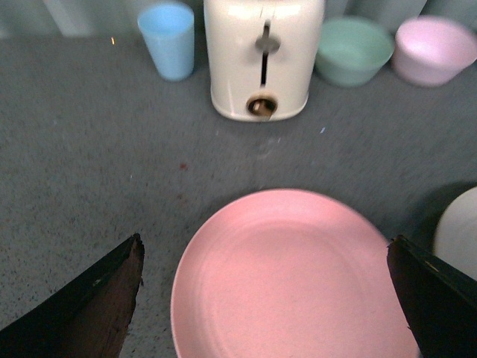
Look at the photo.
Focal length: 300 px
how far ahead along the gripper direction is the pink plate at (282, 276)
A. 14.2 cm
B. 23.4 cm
A. 14.2 cm
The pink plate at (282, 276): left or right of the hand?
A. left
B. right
B. right
